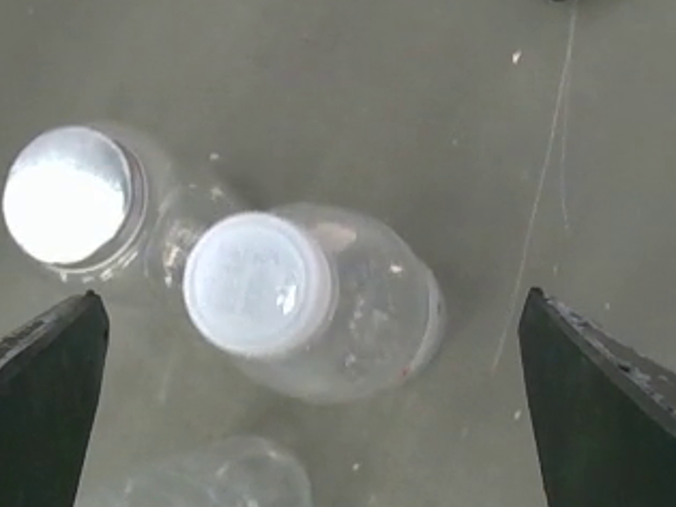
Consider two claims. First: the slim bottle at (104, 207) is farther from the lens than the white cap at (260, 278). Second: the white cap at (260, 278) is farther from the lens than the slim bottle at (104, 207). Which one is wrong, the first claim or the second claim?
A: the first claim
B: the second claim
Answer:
B
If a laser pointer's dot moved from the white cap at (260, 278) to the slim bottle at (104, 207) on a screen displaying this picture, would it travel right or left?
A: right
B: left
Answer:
B
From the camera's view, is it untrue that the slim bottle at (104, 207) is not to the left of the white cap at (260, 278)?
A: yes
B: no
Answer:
A
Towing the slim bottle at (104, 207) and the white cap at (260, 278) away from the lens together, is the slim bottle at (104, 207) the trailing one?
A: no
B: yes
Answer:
A
